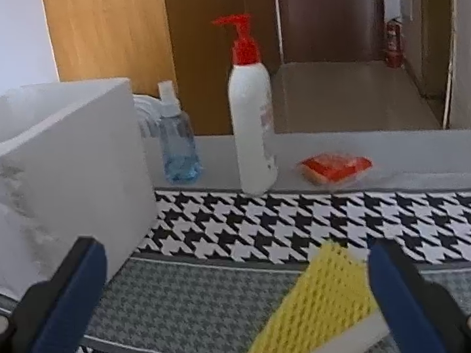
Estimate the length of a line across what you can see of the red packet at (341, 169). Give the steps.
True span ≈ 8.2 cm
Edge pixels: (299, 169), (369, 169)
Apparent span = 369 - 299 = 70 px
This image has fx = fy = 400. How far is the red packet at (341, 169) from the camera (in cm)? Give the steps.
Depth = focal length * true span / apparent span = 400 * 8.2 / 70 = 46.9 cm
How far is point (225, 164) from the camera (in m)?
0.537
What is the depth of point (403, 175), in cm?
45.0
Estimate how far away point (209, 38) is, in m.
1.924
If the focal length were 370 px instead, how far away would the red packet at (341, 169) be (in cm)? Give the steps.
Depth = focal length * true span / apparent span = 370 * 8.2 / 70 = 43.3 cm
